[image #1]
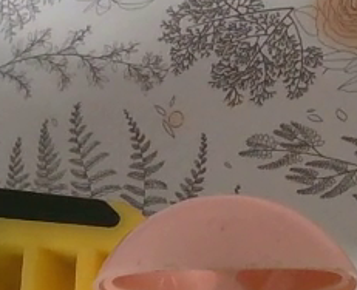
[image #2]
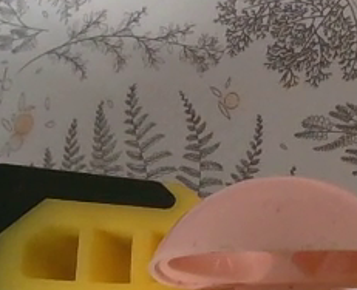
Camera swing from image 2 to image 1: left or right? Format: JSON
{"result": "right"}

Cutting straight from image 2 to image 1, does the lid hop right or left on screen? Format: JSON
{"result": "left"}

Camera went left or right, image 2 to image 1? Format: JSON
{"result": "right"}

